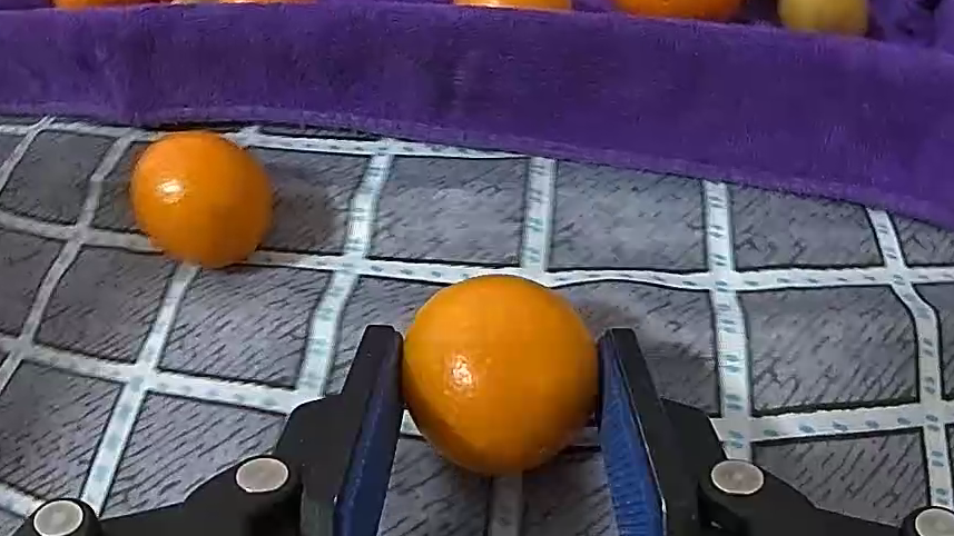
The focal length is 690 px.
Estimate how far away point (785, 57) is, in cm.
14.3
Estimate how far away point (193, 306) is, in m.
0.149
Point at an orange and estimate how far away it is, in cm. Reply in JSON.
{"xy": [499, 371], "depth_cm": 10.4}
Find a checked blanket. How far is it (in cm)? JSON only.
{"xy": [822, 339], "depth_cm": 12.8}
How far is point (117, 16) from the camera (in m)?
0.176
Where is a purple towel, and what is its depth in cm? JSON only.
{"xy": [375, 72], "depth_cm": 16.8}
